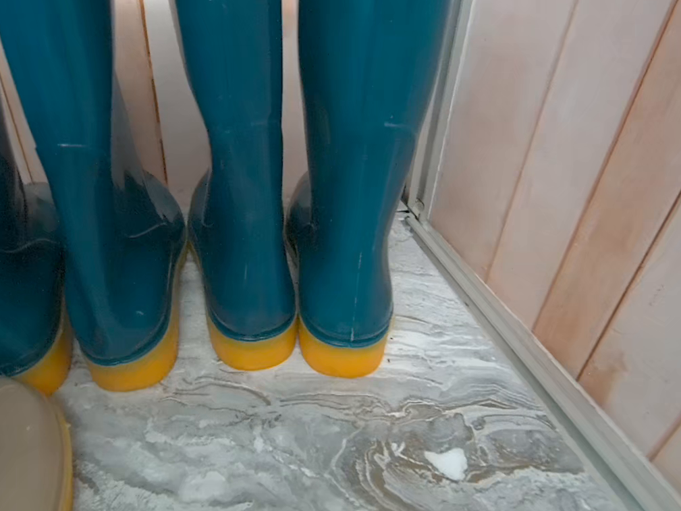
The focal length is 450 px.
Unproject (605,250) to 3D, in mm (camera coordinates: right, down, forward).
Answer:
(177, 0, 345)

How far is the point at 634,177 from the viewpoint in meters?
0.324

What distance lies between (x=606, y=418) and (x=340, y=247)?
219 mm

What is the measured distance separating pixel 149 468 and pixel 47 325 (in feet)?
0.328

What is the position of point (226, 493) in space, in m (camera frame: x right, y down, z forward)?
(-0.060, 0.116, 0.220)

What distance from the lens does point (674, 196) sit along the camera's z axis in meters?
0.301

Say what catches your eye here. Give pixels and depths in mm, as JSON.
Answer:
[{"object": "teal boots", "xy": [245, 187], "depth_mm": 213}]

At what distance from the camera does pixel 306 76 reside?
0.199 meters

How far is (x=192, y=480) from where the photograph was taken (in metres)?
0.223

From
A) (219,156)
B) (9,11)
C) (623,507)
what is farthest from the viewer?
(623,507)

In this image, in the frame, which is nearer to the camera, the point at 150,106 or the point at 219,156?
the point at 219,156

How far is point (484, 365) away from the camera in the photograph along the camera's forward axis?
31.9 cm

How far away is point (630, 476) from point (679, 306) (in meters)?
0.098

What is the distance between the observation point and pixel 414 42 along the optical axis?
18.3 centimetres

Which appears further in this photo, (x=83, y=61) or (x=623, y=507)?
(x=623, y=507)

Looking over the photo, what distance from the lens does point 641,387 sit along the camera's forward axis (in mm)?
322

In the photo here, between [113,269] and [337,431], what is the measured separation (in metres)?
0.152

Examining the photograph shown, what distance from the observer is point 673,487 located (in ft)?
0.986
